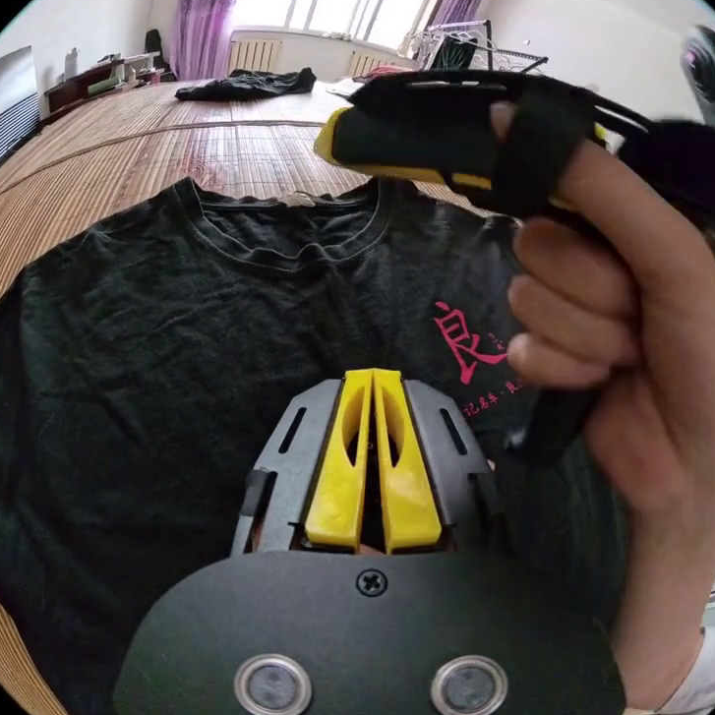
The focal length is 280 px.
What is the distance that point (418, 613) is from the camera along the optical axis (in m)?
0.038

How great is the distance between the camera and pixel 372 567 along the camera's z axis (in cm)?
4.7

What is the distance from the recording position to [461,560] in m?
0.047

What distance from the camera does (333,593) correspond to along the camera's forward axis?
1.66 inches

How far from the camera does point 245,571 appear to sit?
0.045m

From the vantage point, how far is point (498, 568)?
4.4 centimetres

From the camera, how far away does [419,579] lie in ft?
0.144

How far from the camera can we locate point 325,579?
0.146 feet

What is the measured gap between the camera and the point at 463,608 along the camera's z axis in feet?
0.123
